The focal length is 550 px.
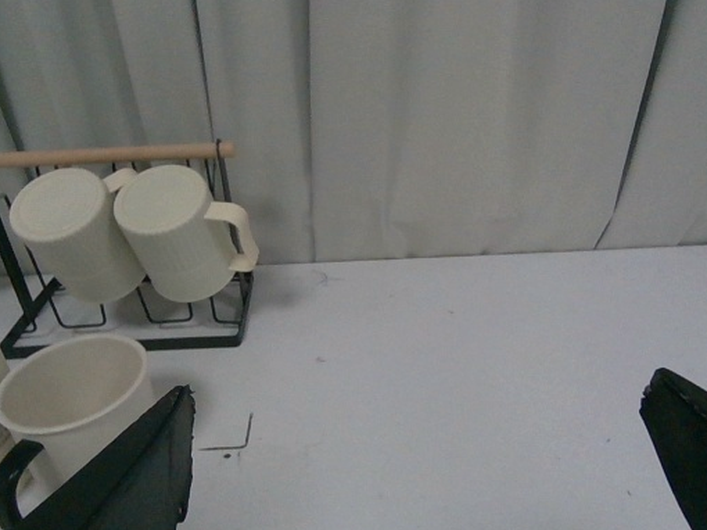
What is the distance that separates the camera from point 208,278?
474mm

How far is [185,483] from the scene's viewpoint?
0.309 feet

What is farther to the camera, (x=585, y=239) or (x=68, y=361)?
(x=585, y=239)

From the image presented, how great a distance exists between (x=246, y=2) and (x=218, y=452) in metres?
0.373

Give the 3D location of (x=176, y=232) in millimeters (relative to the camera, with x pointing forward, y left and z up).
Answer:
(420, 135, 25)

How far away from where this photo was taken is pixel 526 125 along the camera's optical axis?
558 mm

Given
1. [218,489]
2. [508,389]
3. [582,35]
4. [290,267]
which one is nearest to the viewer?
[218,489]

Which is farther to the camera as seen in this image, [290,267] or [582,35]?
[290,267]

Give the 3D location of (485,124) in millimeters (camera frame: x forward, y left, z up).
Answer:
(554, -133, 141)

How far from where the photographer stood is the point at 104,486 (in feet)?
0.238

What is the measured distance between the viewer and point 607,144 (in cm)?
56.6

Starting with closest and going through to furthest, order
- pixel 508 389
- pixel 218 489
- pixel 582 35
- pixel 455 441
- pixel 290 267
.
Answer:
pixel 218 489, pixel 455 441, pixel 508 389, pixel 582 35, pixel 290 267

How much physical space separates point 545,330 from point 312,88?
1.055ft

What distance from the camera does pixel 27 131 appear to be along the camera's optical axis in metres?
0.537

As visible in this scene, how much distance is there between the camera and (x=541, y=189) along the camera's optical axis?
1.979ft

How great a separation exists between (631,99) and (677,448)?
1.741 feet

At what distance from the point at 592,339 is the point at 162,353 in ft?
1.334

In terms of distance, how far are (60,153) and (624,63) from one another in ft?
1.707

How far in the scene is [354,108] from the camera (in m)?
0.530

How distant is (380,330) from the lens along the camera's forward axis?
539 mm

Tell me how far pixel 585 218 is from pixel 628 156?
0.269ft

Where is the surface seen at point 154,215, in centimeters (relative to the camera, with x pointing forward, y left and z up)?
(42.2, 15.3, 3.8)

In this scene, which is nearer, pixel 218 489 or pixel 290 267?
pixel 218 489
